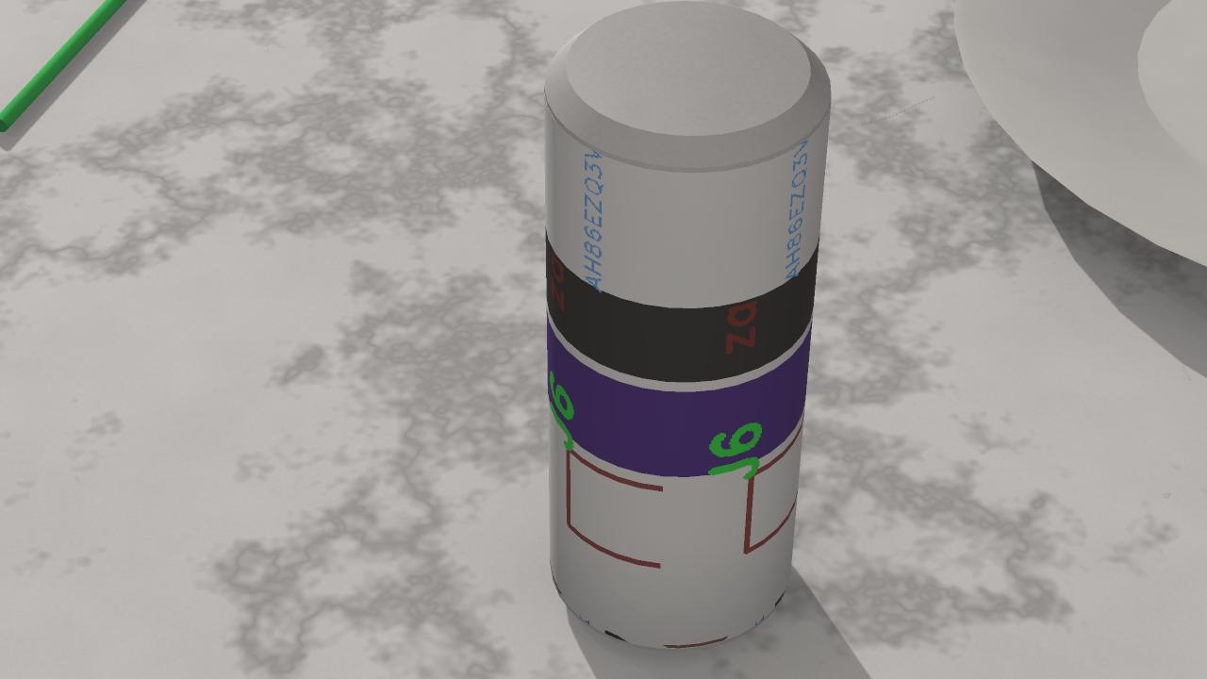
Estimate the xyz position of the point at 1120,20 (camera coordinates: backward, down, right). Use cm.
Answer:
(-66.4, -9.4, 15.3)

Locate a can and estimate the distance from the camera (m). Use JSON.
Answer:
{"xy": [679, 316], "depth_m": 0.416}

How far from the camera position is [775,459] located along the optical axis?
0.452 metres

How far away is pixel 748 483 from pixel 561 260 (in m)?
0.062

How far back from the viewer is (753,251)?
1.346 ft

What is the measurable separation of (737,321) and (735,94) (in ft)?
0.142

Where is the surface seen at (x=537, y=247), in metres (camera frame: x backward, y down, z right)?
(-0.589, -0.024, -0.017)

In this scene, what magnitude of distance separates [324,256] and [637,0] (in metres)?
0.152

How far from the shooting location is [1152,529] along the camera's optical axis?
0.510 metres

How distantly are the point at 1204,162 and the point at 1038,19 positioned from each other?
0.070 meters

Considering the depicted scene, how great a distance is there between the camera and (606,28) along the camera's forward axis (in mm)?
422

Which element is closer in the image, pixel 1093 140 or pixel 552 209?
pixel 552 209

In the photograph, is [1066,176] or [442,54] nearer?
[1066,176]

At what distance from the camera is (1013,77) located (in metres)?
0.623

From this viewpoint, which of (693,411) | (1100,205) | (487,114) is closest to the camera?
(693,411)

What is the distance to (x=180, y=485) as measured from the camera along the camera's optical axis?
1.705 feet

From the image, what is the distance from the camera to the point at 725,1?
683mm

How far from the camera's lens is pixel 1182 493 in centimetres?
52.0
